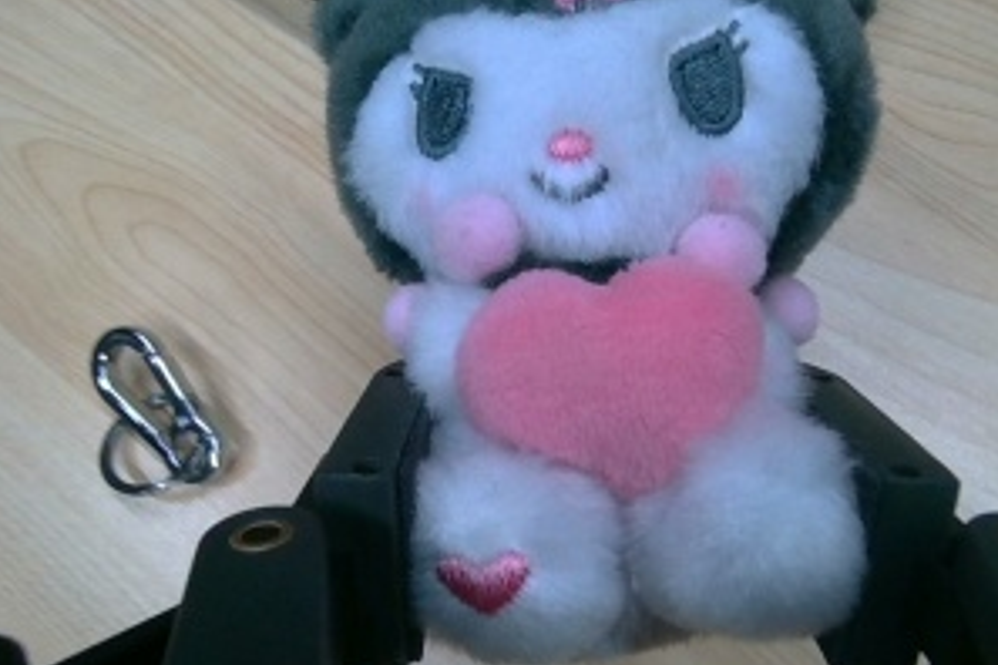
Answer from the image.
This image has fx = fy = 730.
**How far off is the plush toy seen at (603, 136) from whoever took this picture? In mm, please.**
Approx. 84 millimetres

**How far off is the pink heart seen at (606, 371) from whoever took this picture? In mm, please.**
Approx. 77 millimetres

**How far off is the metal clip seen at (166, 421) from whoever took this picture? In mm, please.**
Approx. 194 millimetres

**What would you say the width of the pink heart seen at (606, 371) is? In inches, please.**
Approx. 1 inch

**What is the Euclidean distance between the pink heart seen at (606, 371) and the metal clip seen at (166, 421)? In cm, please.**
Approx. 16 centimetres

